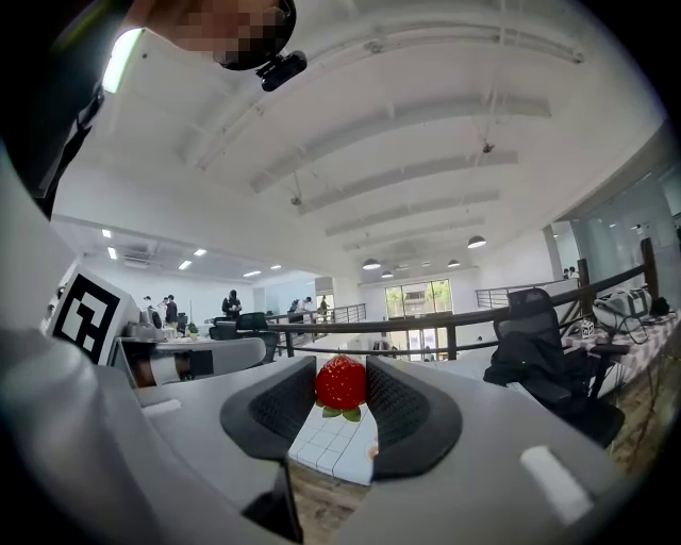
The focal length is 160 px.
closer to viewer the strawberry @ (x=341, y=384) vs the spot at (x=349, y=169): strawberry @ (x=341, y=384)
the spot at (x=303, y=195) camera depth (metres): 3.53
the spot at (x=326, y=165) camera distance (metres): 2.71
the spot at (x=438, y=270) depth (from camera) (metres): 5.91
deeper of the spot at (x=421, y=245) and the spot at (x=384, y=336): spot at (x=384, y=336)
